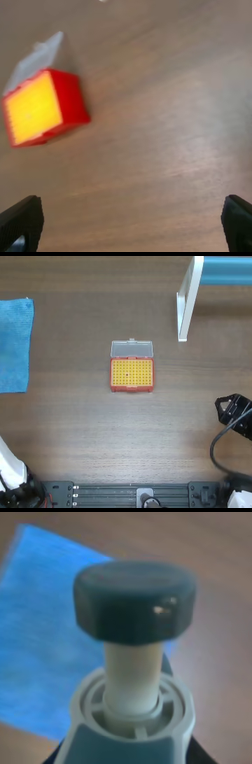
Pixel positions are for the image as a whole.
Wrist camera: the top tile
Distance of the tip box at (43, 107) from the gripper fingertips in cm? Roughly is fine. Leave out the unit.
26
